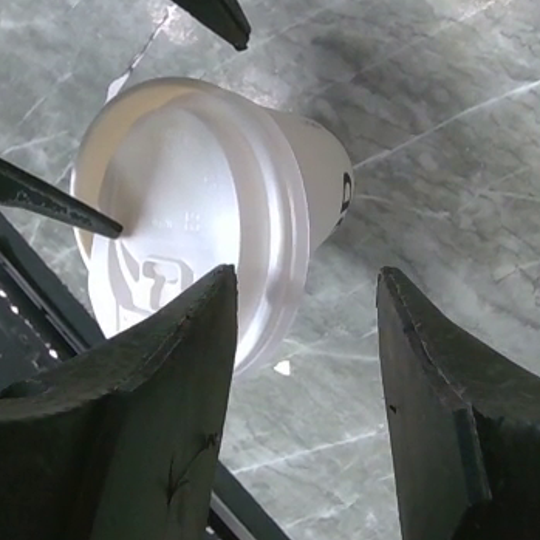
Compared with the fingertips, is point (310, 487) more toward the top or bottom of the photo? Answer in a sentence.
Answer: Point (310, 487) is closer to the bottom edge than the fingertips.
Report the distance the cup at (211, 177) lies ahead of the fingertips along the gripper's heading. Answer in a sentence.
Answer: The remaining forward travel before the fingers are even with the cup at (211, 177) is 3.4 cm.
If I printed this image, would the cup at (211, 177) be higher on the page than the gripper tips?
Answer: Yes.
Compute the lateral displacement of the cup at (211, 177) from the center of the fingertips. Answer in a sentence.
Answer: The left/right displacement of the cup at (211, 177) relative to the tool tip is 2.8 cm left.
